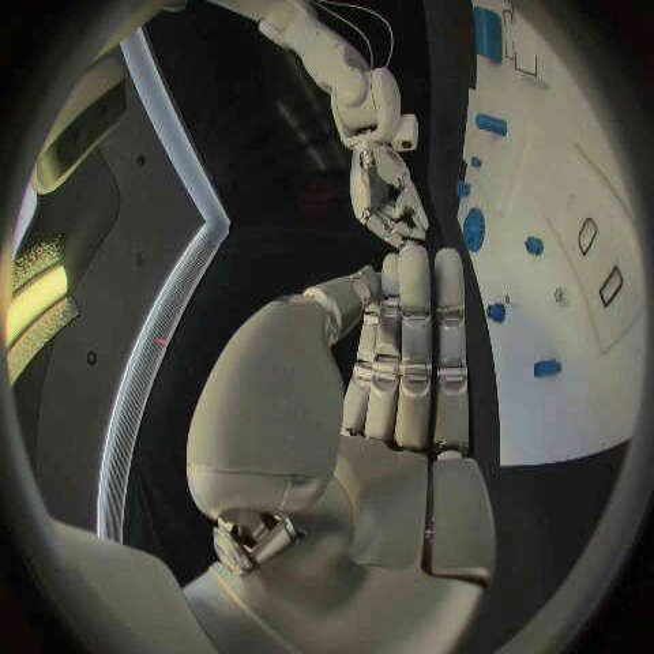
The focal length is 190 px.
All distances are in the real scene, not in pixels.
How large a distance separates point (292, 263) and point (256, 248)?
14.48 inches

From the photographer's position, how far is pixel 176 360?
1025 mm

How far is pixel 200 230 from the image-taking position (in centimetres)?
125.3

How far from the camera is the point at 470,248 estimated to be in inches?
11.13

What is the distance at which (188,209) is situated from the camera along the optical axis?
1.191 m

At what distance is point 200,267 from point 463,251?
1639 mm

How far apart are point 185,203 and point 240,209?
50.6cm

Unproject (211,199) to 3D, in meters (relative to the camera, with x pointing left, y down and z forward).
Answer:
(1.087, -0.935, 1.327)

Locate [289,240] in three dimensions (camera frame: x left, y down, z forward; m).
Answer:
(0.238, -0.401, 1.003)

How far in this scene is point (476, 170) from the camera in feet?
0.684

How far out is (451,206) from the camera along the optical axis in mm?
370

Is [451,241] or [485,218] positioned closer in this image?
[485,218]

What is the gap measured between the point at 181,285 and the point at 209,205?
655 mm

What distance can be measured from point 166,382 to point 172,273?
2.135ft

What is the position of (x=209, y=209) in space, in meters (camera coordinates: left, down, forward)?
(1.082, -0.842, 1.304)

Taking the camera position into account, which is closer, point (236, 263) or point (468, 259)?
point (468, 259)

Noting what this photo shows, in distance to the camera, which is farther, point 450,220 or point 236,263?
point 236,263

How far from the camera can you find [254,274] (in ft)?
3.313

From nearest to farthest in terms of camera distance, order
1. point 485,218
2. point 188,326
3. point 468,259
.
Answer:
point 485,218, point 468,259, point 188,326

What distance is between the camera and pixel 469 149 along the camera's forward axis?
0.202m

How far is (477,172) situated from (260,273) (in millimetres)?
1013

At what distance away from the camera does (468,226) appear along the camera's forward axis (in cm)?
28.4

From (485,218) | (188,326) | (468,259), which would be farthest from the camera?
(188,326)
